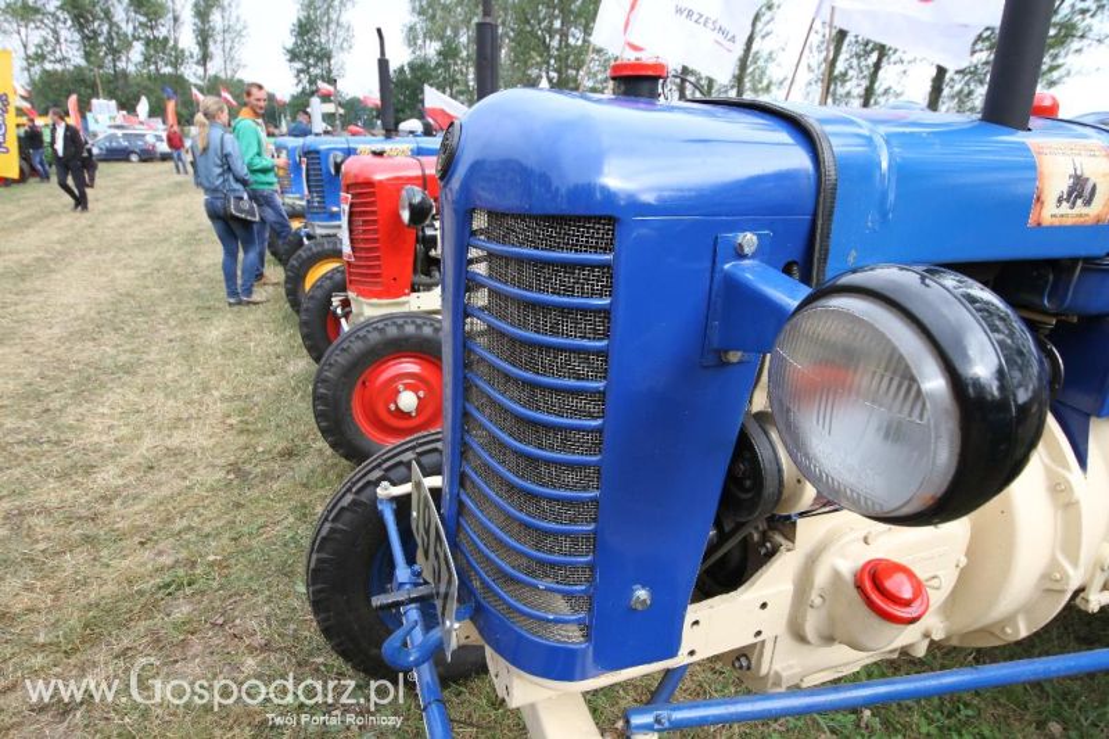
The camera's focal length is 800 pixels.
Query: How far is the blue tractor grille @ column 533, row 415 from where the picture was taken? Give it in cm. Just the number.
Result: 105.0
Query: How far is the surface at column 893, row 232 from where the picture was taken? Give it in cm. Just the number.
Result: 111.2
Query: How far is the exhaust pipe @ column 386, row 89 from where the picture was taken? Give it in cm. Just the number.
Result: 429.7
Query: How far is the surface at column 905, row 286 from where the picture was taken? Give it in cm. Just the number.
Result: 80.4
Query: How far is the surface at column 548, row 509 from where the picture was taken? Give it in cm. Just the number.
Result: 108.8
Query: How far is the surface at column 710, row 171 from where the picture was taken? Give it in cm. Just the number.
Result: 99.3
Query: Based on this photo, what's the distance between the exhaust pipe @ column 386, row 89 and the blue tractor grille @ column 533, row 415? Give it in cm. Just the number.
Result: 370.5
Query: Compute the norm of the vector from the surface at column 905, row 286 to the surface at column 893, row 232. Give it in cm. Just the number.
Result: 34.6
